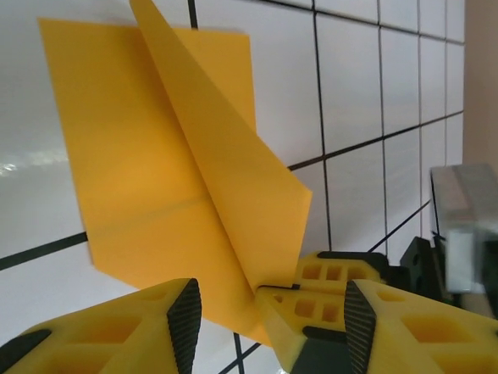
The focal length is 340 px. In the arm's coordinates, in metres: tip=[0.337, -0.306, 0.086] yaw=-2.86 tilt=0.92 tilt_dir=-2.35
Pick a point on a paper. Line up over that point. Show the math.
Paper: pixel (152, 154)
Where the gripper would land: (139, 245)
Gap right in the picture ≈ 0.006 m
Gap up in the picture ≈ 0.039 m
Picture right, in the arm's axes = (cos(yaw), sin(yaw)) = (cos(-2.86), sin(-2.86)) = (-0.961, -0.278)
Picture up, in the arm's axes = (-sin(yaw), cos(yaw)) = (0.278, -0.961)
Move = gap right * picture right + gap up * picture up = 0.006 * (-0.961, -0.278) + 0.039 * (0.278, -0.961) = (0.005, -0.039) m
Goal = tip + move = (0.337, -0.306) + (0.005, -0.039) = (0.342, -0.345) m
Length of the move = sqrt(0.005^2 + (-0.039)^2) = 0.039 m
Lined up before moving (within 0.02 m)? 0.039 >= 0.02, so no
